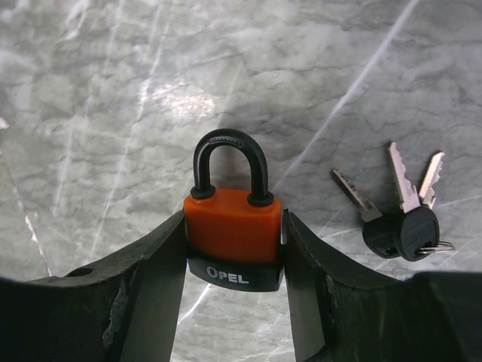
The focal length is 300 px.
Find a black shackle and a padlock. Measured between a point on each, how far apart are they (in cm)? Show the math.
Black shackle: at (235, 139), depth ≈ 11.3 cm
Padlock: at (233, 225), depth ≈ 12.2 cm
Offset across the image ≈ 3.4 cm
Depth offset = 12.2 - 11.3 = 0.9 cm
Straight-line distance = √(offset across the image² + depth offset²) = √(3.4² + 0.9²) = 3.5 cm
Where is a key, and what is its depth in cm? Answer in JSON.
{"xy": [432, 176], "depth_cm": 13.0}
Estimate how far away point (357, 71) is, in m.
0.113
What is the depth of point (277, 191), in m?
0.147
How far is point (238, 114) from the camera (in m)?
0.129
